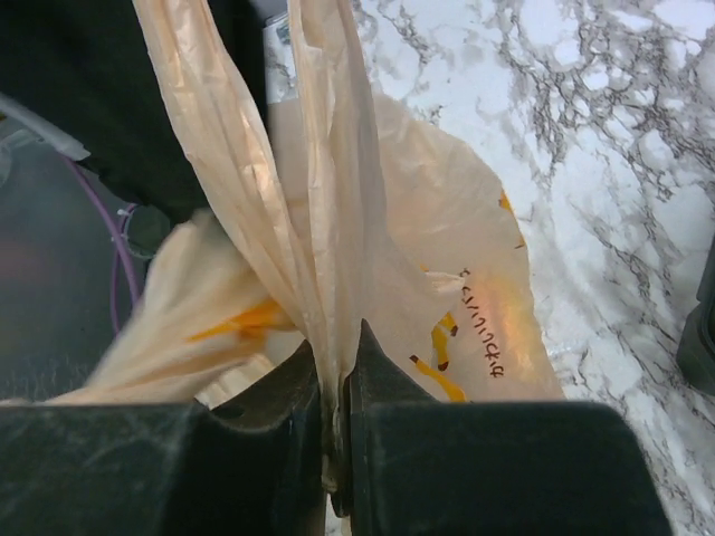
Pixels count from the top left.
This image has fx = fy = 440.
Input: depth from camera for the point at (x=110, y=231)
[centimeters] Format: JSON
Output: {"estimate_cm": 54.6}
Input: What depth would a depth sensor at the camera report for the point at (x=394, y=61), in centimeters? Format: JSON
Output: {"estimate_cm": 49.6}
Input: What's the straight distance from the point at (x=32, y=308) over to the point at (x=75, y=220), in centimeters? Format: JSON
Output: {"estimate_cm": 12.4}
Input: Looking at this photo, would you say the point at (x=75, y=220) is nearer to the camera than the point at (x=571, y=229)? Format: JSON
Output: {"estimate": false}
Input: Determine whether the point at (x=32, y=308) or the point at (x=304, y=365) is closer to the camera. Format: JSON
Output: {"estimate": "point at (x=304, y=365)"}
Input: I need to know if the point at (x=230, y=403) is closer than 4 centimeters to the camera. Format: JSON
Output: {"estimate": false}
